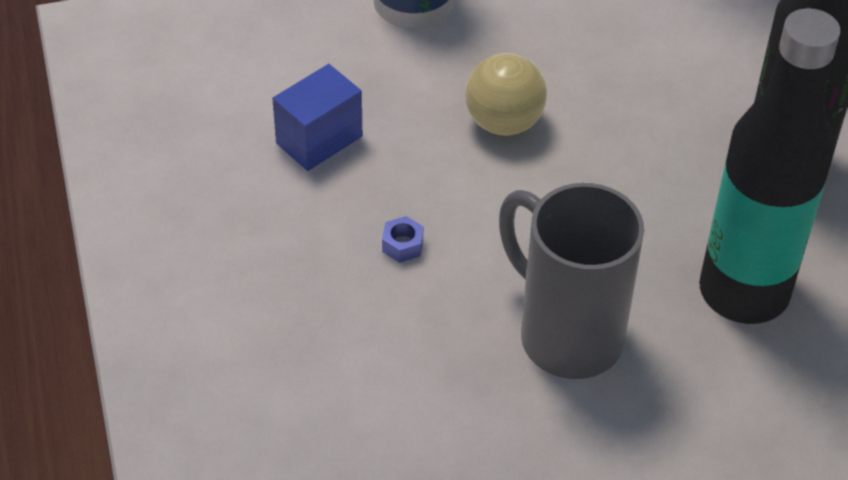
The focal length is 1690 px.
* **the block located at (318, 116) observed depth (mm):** 1133
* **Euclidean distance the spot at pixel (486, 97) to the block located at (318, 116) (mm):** 115
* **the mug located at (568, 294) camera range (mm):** 992
